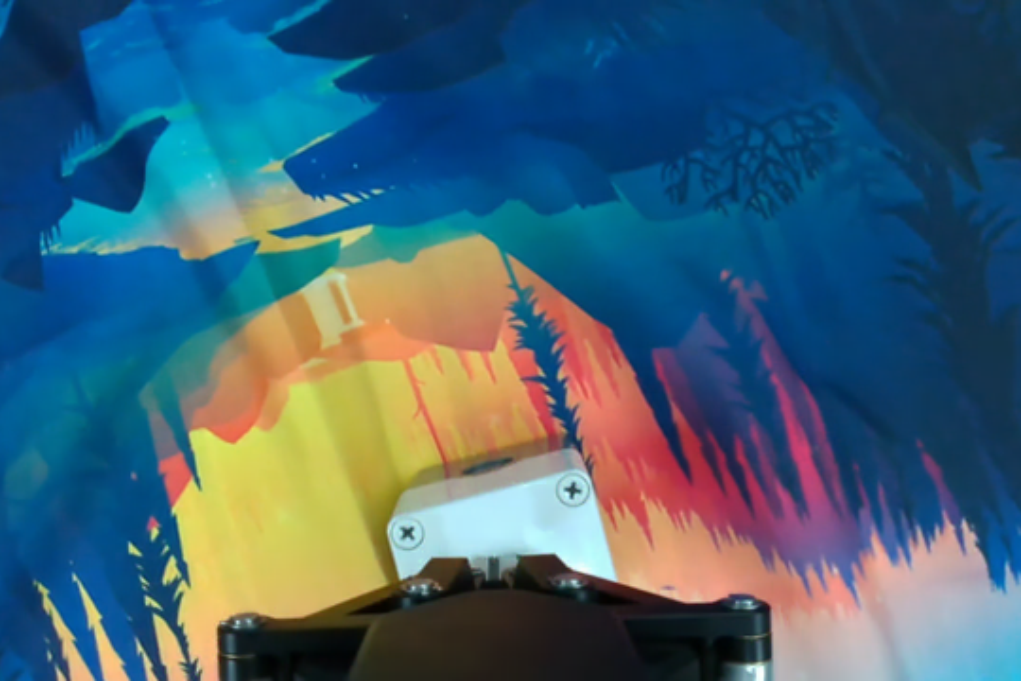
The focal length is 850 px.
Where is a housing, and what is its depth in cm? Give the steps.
Location: (498, 515)
Opposite edges: (396, 507), (598, 508)
Size in pixels = sqrt((598 - 396)**2 + (508 - 507)**2) = 202 px
True size ~ 7.5 cm
Depth = focal length * true size / size in pixels = 850 * 7.5 / 202 = 31.6 cm
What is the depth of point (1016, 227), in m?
0.376
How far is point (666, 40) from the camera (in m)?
0.370
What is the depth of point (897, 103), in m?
0.372
